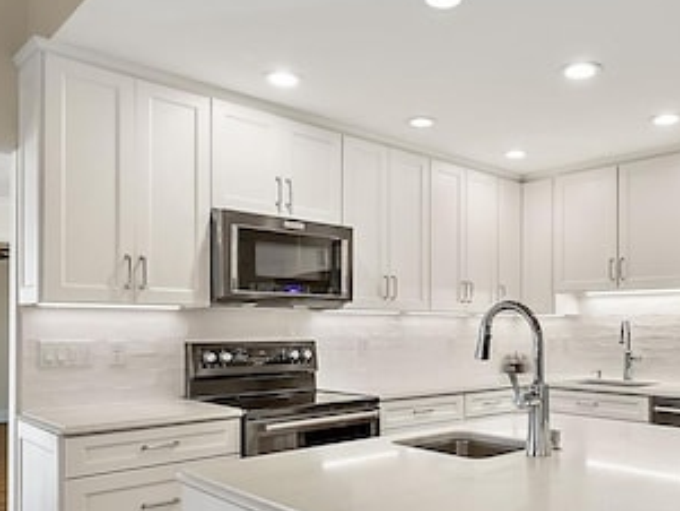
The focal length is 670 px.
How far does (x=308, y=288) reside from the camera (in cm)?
351

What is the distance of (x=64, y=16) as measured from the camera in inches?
110

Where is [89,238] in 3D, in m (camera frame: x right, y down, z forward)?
(-1.02, -0.05, 3.01)

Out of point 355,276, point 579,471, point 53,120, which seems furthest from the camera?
point 355,276

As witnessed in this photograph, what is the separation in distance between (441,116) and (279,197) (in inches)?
37.5

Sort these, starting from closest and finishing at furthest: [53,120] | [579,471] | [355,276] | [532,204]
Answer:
[579,471] < [53,120] < [355,276] < [532,204]

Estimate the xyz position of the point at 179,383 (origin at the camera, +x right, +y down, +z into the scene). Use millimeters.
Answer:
(-782, 653, 3469)

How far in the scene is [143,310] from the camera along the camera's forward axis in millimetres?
3416

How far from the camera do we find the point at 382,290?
3969mm

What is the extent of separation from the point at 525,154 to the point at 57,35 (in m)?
2.66

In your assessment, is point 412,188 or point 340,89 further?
point 412,188

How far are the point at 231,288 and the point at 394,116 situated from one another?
4.12 ft

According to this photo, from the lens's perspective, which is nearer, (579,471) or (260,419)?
(579,471)

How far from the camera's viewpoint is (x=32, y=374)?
10.1ft

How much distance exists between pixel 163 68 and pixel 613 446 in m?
2.46

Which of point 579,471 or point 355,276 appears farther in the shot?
point 355,276

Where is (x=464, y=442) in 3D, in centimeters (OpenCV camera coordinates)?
(41, 61, 212)

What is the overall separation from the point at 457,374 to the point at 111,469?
266 cm

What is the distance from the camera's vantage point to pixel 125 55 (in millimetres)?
3057

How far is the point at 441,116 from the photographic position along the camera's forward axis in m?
3.59

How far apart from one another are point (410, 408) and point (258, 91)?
183 cm

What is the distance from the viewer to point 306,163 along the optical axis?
370cm

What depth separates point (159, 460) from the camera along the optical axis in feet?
9.06
